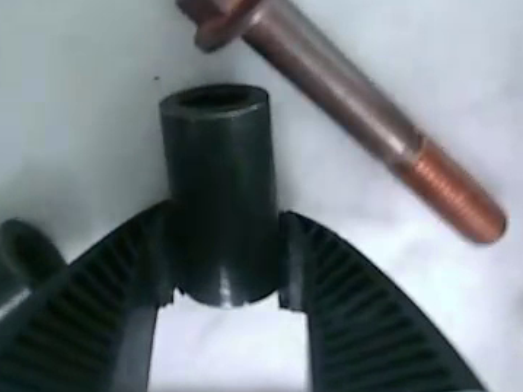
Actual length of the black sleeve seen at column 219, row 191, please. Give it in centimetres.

3.8 cm

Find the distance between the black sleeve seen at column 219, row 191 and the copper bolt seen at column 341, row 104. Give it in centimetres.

2.7 cm

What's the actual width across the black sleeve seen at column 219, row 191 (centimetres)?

1.8 cm

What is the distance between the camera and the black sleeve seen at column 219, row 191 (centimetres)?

10.8 cm

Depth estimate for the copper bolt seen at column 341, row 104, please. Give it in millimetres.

115 mm

